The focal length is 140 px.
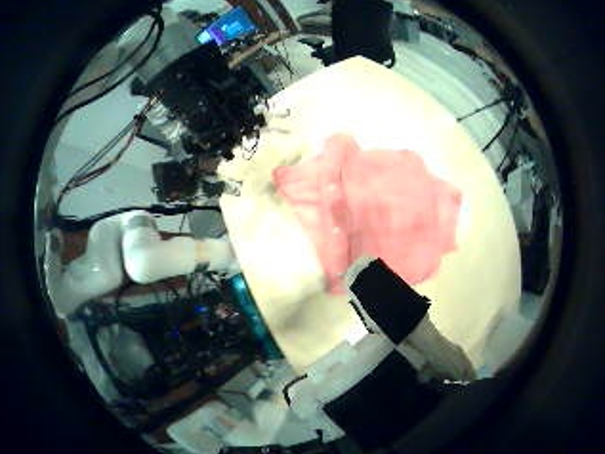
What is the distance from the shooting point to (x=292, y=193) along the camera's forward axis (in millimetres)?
288

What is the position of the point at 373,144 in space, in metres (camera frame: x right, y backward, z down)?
(0.167, -0.288, -0.193)

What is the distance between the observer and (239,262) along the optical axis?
0.382 meters

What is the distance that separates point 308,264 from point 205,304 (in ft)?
1.984

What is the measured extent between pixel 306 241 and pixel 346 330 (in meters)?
0.226

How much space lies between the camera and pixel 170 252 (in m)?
0.234

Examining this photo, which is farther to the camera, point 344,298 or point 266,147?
point 266,147

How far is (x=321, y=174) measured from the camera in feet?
0.856

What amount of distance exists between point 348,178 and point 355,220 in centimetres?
7.9

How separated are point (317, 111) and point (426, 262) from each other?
17.85 inches

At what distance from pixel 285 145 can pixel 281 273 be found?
0.342 metres

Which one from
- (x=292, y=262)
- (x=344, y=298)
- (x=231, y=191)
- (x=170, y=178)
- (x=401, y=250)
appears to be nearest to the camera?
(x=170, y=178)

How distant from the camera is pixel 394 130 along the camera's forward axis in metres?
0.272

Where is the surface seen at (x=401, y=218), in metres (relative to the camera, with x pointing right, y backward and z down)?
(0.169, -0.216, -0.014)

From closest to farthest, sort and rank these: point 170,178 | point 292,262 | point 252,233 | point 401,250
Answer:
point 170,178 → point 401,250 → point 292,262 → point 252,233

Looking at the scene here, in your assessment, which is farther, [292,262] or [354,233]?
[292,262]

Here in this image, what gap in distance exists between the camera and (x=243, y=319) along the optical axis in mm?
419

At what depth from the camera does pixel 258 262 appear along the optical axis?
36.1cm

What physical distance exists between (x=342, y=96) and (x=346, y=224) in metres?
0.395

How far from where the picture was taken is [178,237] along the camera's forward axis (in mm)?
275

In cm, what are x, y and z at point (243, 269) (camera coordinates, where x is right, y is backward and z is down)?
(-16.5, -37.6, 12.1)

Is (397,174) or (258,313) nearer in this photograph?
(397,174)

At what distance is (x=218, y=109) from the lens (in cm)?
11.7
